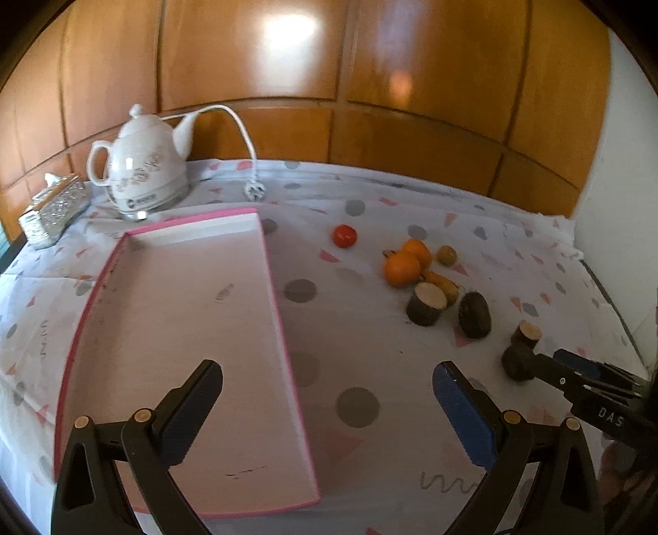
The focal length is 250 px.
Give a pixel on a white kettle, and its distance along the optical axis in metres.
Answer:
[142,169], 0.278 metres

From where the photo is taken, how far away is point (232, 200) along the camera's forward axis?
0.36 meters

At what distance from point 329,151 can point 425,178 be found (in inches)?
8.32

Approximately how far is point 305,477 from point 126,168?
443 millimetres

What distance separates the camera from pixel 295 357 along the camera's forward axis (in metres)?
0.18

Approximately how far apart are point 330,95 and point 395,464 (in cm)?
52.3

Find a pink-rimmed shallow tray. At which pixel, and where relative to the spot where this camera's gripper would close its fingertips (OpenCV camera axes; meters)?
(181, 313), offset (-0.129, -0.011, 0.068)

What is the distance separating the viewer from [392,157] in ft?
1.48

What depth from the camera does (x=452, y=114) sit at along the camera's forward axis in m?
0.37

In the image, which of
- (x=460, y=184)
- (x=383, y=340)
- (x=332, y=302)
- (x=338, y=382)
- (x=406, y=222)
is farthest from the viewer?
(x=460, y=184)

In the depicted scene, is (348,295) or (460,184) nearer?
(348,295)

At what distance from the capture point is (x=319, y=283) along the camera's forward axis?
247 mm

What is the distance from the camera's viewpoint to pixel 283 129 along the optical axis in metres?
0.41

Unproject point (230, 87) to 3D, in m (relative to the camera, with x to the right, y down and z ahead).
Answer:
(-0.181, -0.375, 0.339)

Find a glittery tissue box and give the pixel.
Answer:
(54, 214)

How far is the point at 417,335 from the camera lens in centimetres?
21.6

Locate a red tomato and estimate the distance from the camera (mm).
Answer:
(344, 236), 288 mm

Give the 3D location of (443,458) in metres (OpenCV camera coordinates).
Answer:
(0.082, 0.120, 0.132)

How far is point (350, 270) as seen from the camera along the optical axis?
270mm

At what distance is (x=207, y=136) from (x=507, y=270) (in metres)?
0.60

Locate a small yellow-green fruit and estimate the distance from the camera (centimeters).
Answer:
(446, 255), 29.8 centimeters

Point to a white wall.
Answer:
[617, 185]

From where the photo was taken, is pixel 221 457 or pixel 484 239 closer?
pixel 221 457
